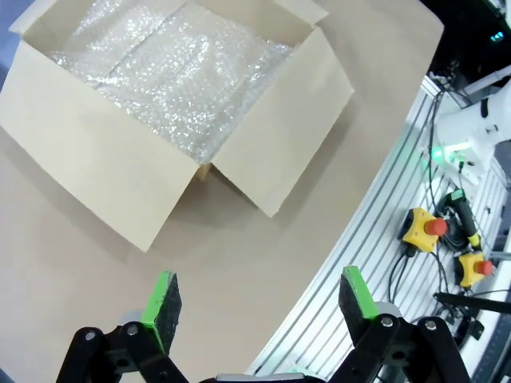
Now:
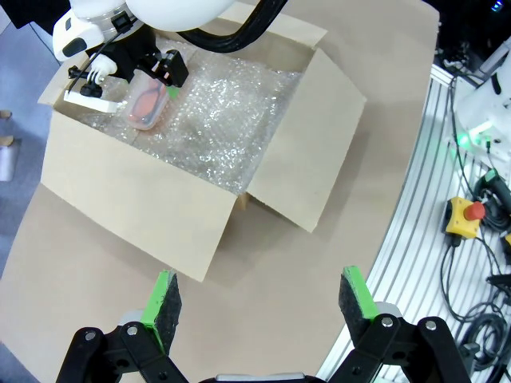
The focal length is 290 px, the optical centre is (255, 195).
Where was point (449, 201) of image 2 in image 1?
[411, 210]
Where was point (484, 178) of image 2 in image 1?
[450, 196]
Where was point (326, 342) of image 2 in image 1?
[267, 333]
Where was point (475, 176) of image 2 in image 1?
[441, 192]
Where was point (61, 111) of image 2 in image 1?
[30, 42]
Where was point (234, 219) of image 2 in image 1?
[190, 188]
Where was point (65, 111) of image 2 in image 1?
[34, 43]
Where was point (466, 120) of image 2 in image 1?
[445, 135]
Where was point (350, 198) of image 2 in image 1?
[316, 188]
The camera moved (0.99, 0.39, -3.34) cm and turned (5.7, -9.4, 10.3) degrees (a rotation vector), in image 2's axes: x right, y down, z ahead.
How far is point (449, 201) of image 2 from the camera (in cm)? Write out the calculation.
In image 1: (411, 210)
Lens distortion: too large to triangulate
Depth ≈ 57.4 cm
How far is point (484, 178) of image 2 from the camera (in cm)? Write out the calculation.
In image 1: (450, 196)
Lens distortion: too large to triangulate
Depth ≈ 57.9 cm
